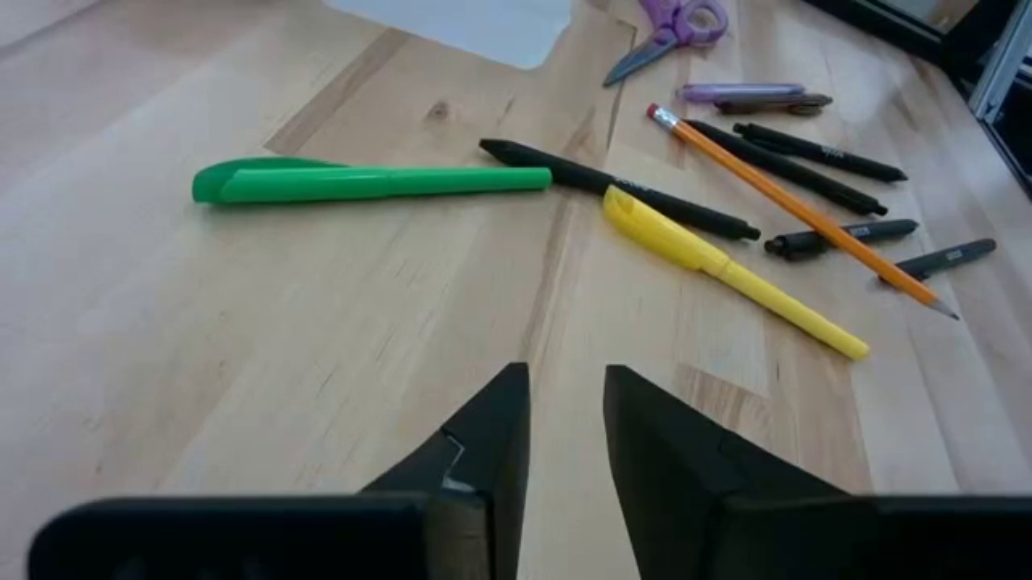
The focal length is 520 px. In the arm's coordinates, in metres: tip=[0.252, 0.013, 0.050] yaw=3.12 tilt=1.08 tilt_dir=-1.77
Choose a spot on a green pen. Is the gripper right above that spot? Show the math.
Green pen: at (373, 181)
Going straight down, the gripper lands at: (492, 484)
Gap right in the picture ~ -0.054 m
Gap up in the picture ~ 0.104 m
Picture right, in the arm's axes = (cos(yaw), sin(yaw)) = (cos(3.12), sin(3.12)) = (-1.000, 0.022)
Picture up, in the arm's axes = (-sin(yaw), cos(yaw)) = (-0.022, -1.000)
Move = gap right * picture right + gap up * picture up = -0.054 * (-1.000, 0.022) + 0.104 * (-0.022, -1.000) = (0.052, -0.105) m
New position = tip + move = (0.252, 0.013) + (0.052, -0.105) = (0.304, -0.092) m
Distance to move = sqrt(0.052**2 + (-0.105)**2) = 0.117 m
Lined up (within 0.02 m)? 0.117 >= 0.02, so no
